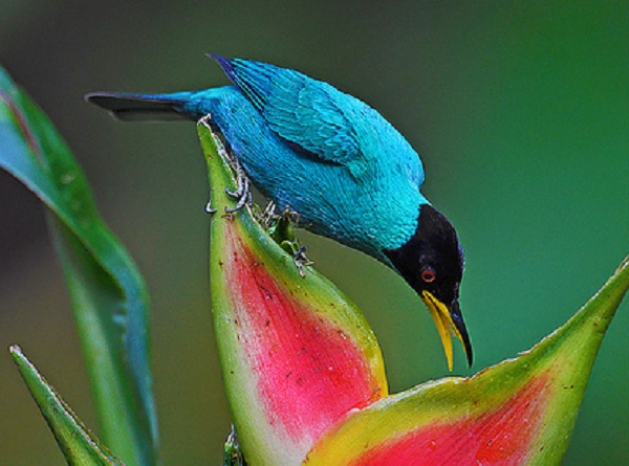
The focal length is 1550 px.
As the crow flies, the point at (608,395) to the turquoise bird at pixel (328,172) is 0.10 meters.
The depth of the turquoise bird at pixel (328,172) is 0.44 meters.
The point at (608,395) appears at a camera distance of 0.44 meters.
